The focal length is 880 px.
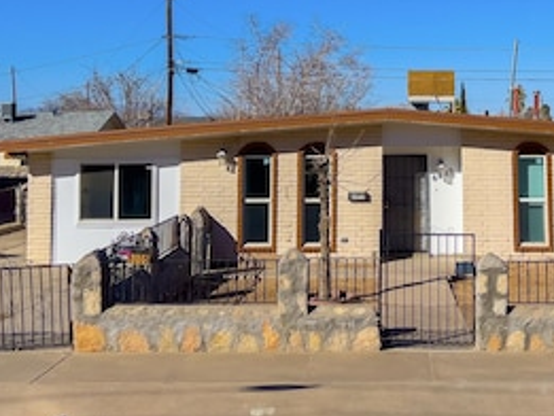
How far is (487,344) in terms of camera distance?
10427mm

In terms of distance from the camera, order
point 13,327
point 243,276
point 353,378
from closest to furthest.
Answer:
point 353,378 < point 13,327 < point 243,276

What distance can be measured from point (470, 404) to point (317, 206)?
31.9 ft

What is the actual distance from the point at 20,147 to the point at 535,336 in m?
11.6

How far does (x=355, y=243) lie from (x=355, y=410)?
9183 mm

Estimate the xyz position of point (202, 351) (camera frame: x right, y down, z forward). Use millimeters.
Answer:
(-838, 1662, 10918)

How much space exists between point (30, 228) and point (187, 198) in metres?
3.29

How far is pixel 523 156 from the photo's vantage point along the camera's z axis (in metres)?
17.3

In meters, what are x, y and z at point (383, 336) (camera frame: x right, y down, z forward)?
(1.33, 1.57, 11.07)

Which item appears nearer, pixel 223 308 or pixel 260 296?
pixel 223 308

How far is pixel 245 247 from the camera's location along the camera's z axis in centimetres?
1800

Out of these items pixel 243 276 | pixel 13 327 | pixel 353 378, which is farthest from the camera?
pixel 243 276

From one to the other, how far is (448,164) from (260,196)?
3.91 meters

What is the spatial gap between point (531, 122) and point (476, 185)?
5.71 ft

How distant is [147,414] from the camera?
871cm

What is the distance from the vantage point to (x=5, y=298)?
15.6 meters

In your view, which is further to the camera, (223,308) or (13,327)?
(13,327)

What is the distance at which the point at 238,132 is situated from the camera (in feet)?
58.1

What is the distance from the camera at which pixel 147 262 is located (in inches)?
518

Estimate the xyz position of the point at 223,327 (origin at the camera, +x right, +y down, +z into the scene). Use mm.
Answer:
(-593, 1394, 10871)

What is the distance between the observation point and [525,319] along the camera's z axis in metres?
10.4

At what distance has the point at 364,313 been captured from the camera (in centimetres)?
1064

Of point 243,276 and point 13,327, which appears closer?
point 13,327
